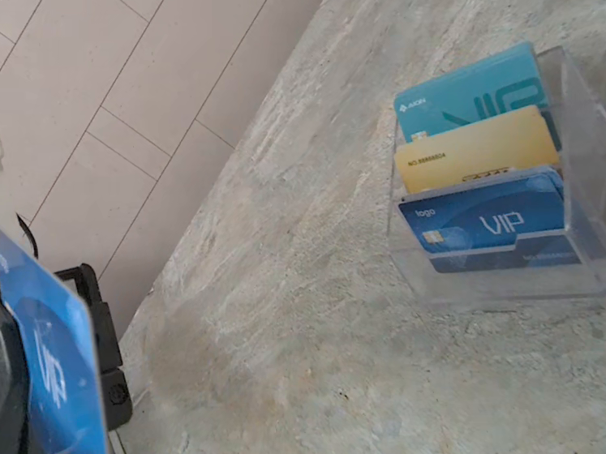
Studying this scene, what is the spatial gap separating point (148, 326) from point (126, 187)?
0.618ft

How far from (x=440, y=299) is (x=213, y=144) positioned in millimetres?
461

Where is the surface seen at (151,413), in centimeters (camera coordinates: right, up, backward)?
(-15.9, -18.5, -56.4)

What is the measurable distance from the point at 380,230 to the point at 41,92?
1.488 feet

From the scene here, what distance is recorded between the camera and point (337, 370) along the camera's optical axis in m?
0.433

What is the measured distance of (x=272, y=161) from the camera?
638 mm

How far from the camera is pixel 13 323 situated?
0.135 meters

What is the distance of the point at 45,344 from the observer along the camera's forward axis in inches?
4.62

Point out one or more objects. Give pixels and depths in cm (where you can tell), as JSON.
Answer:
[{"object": "teal card", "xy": [472, 96], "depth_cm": 38.0}, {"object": "gold card", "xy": [472, 154], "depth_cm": 37.2}, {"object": "clear acrylic tiered stand", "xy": [590, 144]}]

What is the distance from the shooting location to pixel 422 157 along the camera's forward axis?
391mm

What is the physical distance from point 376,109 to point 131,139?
336 mm

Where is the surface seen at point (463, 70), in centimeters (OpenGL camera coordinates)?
(9.2, 9.1, -38.1)

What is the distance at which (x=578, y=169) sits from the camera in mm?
336

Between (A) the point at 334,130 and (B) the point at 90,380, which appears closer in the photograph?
(B) the point at 90,380

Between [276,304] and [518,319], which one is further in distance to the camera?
[276,304]

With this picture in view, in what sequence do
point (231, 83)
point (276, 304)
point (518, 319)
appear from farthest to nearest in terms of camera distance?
point (231, 83) → point (276, 304) → point (518, 319)

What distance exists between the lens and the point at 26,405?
144mm

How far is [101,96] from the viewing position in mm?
684
